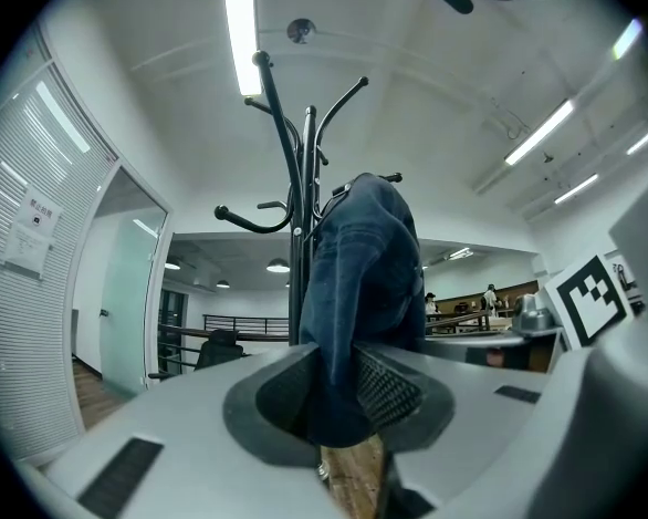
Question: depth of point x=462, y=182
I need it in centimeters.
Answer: ~247.9 centimeters

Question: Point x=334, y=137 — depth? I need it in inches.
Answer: ~79.2 inches

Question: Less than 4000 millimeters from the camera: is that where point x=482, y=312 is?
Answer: yes

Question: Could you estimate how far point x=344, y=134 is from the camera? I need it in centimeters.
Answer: ~197.5 centimeters

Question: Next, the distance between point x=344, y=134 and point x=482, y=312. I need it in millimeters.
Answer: ~3368 millimeters

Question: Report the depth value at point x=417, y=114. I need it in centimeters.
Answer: ~161.3 centimeters

